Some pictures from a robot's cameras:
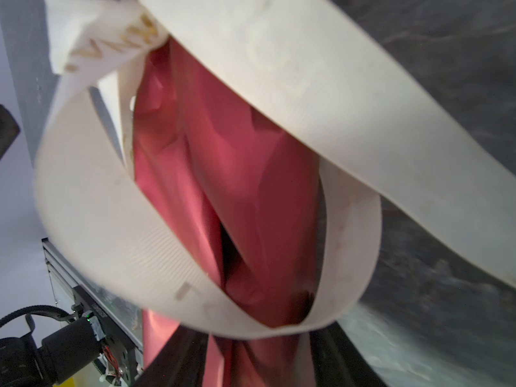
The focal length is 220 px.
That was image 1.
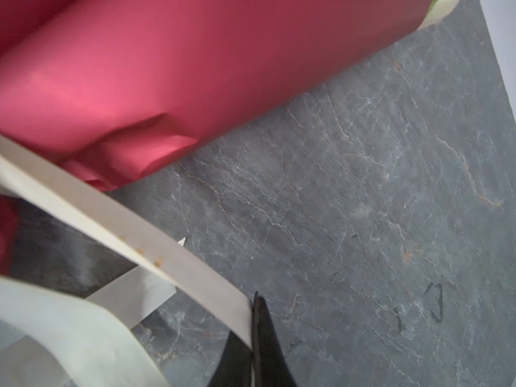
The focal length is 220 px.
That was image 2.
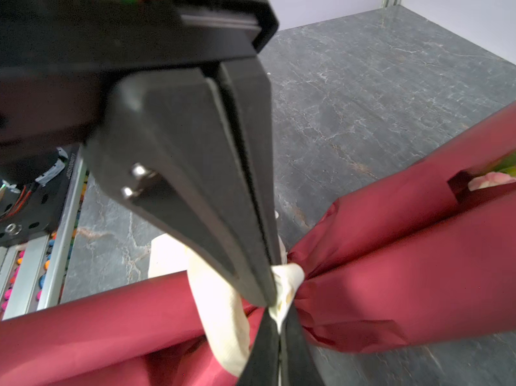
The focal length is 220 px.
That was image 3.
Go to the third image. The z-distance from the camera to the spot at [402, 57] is 0.38m.
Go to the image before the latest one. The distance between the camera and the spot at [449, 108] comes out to 0.26m.
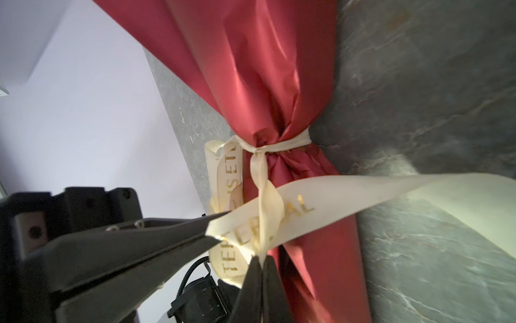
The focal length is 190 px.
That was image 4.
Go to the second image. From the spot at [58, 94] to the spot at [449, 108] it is 0.36m.
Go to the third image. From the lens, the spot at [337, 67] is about 0.39m away.
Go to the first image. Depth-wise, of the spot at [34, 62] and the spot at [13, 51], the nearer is the spot at [34, 62].
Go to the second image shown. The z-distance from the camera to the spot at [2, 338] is 0.10m.
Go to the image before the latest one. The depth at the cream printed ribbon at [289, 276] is 0.08m.
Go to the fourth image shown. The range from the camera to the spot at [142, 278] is 0.09m.
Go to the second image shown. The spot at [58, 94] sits 0.07m from the camera.
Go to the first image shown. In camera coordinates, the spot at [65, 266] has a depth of 0.43m.
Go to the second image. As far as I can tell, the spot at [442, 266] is 0.26m from the camera.
